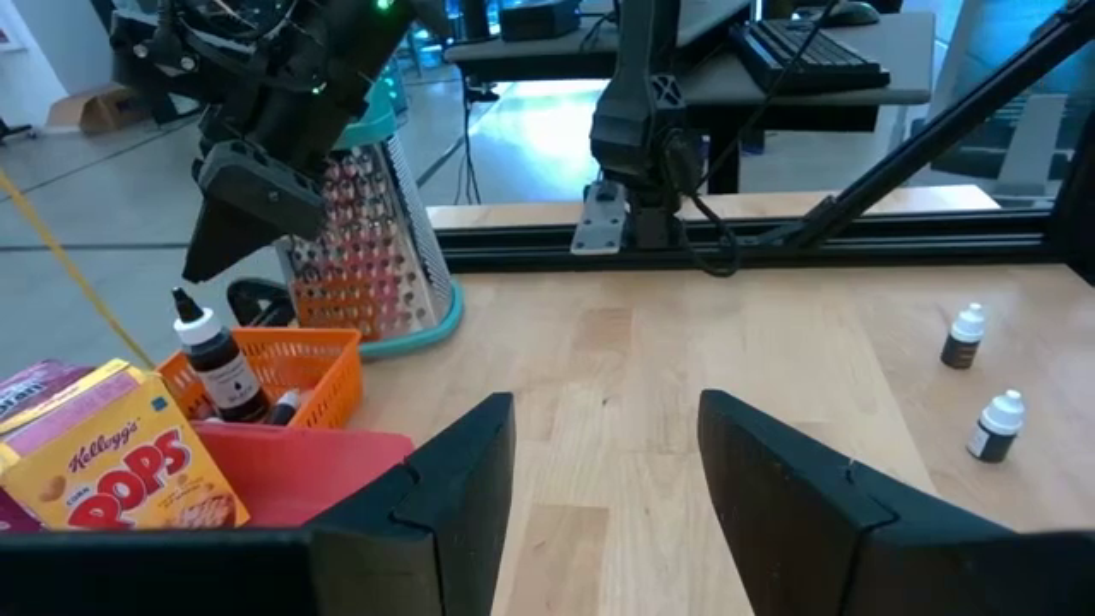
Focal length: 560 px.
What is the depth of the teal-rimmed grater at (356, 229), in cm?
47.2
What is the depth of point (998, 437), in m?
0.314
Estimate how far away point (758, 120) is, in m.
0.802
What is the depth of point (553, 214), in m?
0.665
